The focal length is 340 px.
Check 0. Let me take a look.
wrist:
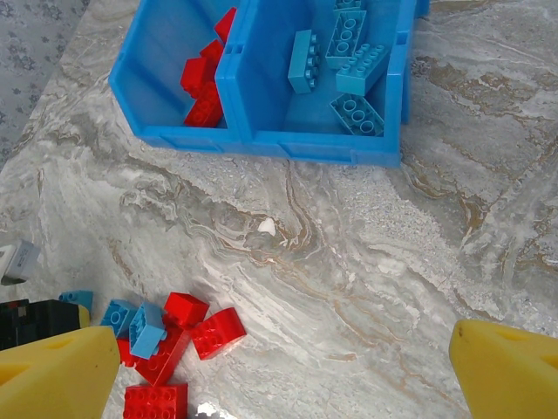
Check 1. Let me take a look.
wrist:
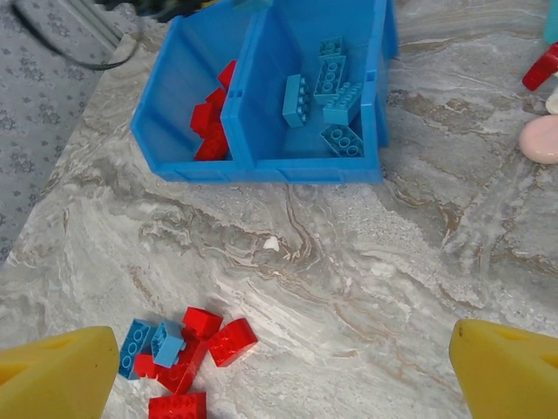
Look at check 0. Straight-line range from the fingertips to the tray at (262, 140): 27 cm.
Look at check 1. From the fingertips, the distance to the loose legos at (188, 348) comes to 33 cm.
